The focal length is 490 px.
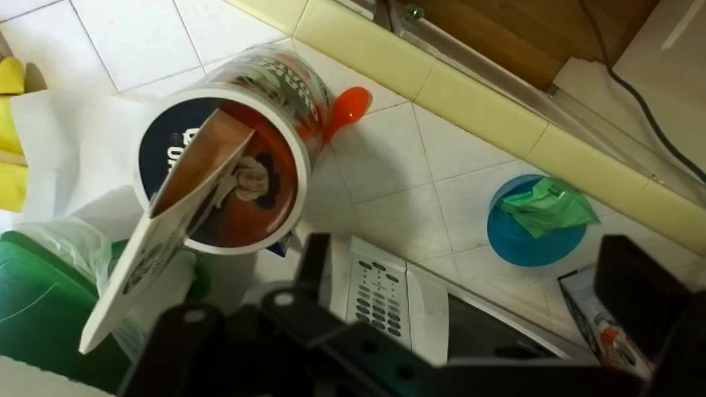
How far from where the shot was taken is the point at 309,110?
46.3 cm

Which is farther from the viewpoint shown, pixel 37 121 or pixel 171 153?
pixel 37 121

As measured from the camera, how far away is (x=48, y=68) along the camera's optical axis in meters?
0.579

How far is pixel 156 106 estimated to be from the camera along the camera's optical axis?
0.346m

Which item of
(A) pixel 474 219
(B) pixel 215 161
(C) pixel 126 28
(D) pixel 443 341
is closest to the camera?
(B) pixel 215 161

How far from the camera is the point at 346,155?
23.85 inches

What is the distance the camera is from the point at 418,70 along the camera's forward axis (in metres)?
0.555

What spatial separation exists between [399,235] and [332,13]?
28.7cm

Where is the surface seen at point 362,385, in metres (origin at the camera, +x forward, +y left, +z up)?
(0.084, -0.002, -0.032)

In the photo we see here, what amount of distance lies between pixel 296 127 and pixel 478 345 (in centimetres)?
33.8

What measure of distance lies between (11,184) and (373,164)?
43.0 cm

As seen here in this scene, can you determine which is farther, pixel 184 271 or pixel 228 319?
pixel 184 271

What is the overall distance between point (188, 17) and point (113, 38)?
3.56 inches

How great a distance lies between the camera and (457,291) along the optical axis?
2.122ft

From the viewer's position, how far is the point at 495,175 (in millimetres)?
606

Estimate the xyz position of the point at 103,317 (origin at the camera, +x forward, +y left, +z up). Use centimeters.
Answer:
(23.9, 11.8, -5.7)

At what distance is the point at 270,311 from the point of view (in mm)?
111
